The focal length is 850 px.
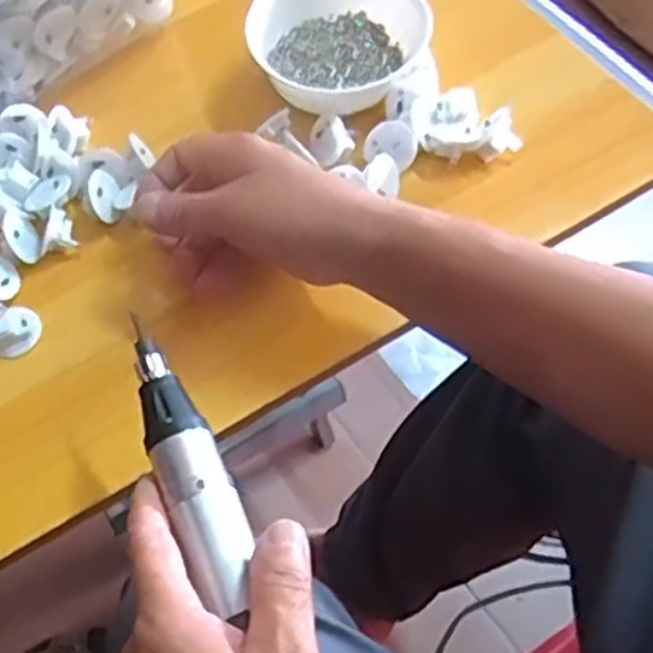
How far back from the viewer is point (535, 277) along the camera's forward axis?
40.8cm

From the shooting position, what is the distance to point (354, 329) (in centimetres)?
50.0

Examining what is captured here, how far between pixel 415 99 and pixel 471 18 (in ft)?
0.408

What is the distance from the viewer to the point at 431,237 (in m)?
0.417

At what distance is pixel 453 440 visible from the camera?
0.591 meters

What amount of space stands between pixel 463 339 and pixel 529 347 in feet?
0.106

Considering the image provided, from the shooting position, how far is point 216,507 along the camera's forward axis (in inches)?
14.29

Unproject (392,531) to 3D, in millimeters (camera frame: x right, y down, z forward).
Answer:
(49, 163, 683)

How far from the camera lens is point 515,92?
595 mm

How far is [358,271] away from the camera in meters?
0.436

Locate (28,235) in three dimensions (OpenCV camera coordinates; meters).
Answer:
(-0.184, -0.056, 0.507)

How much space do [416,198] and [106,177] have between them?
19.8 centimetres

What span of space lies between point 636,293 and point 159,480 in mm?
228

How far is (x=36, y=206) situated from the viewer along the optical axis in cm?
51.4

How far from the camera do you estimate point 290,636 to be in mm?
312

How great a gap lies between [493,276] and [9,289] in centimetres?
27.8

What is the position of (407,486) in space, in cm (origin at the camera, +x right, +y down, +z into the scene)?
(5.7, 11.7, 63.2)
